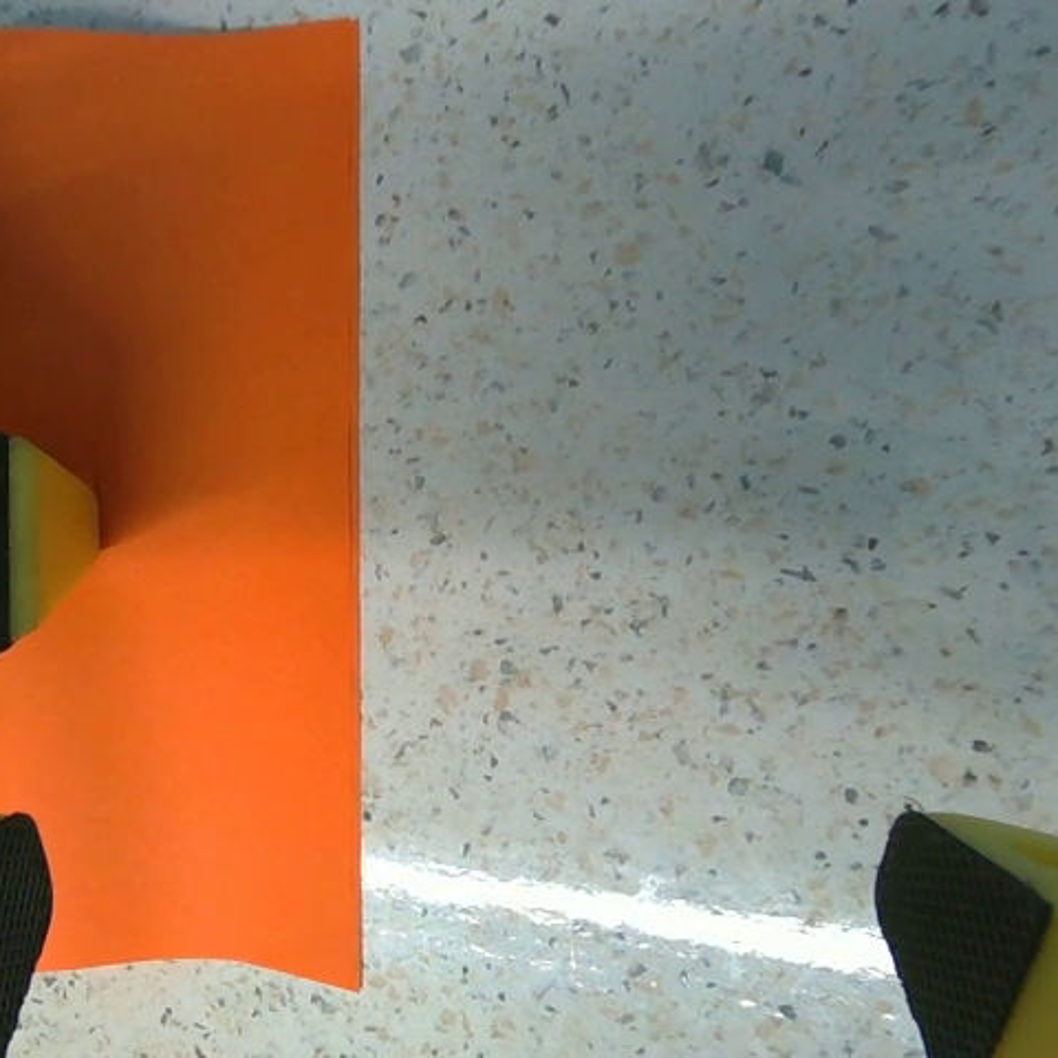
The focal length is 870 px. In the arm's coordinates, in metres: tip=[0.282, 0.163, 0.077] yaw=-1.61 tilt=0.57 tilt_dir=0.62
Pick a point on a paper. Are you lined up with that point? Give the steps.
Paper: at (159, 552)
Going straight down, the gripper lands at: (598, 718)
Gap right in the image ≈ -0.097 m
Gap up in the image ≈ 0.030 m
Image right, in the arm's axes = (cos(yaw), sin(yaw)) = (cos(-1.61), sin(-1.61)) = (-0.039, -0.999)
Image up, in the arm's axes = (-sin(yaw), cos(yaw)) = (0.999, -0.039)
Move = gap right × image right + gap up × image up = -0.097 × (-0.039, -0.999) + 0.030 × (0.999, -0.039) = (0.034, 0.096) m
Target = tip + move = (0.282, 0.163) + (0.034, 0.096) = (0.316, 0.259) m
Length of the move = √(0.034² + 0.096²) = 0.102 m
Lined up (within 0.02 m)? 0.102 ≥ 0.02, so no
